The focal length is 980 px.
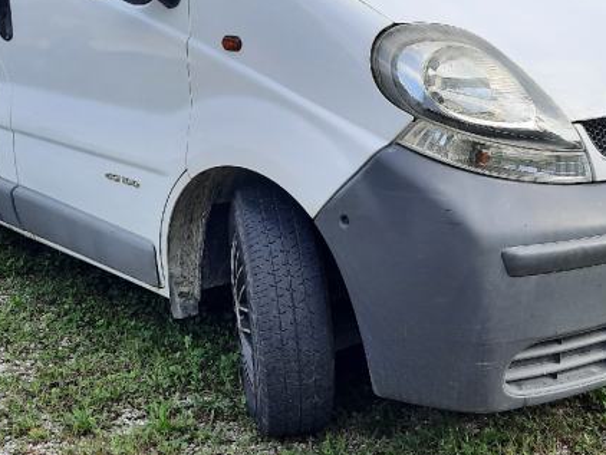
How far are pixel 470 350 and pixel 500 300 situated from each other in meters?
0.14

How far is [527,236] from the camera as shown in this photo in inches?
85.1

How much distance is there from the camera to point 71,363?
10.6 feet

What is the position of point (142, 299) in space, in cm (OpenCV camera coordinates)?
(-60, 27, 371)

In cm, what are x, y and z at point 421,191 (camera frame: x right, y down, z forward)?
(26, -8, 217)

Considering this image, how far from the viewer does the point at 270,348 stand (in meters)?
2.54

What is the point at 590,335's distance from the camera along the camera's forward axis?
2.37 meters

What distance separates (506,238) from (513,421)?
853 mm

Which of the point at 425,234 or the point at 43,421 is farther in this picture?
the point at 43,421

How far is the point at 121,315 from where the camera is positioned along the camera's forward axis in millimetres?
3596

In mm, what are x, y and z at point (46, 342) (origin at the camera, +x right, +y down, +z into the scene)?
(-890, 397, 3423)

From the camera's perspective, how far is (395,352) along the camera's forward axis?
91.6 inches

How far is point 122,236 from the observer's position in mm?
3047

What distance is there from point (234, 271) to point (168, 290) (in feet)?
0.89

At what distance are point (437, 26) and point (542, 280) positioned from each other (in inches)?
25.2

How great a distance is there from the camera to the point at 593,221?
7.27 ft

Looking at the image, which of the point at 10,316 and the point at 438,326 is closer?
the point at 438,326

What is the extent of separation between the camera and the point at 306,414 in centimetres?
265

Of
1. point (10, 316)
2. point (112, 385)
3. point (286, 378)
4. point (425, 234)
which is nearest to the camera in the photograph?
point (425, 234)

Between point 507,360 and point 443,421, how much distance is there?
1.95 ft

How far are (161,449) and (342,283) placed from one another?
67 cm

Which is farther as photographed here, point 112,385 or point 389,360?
point 112,385

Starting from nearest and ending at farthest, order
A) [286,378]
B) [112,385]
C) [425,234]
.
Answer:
[425,234], [286,378], [112,385]
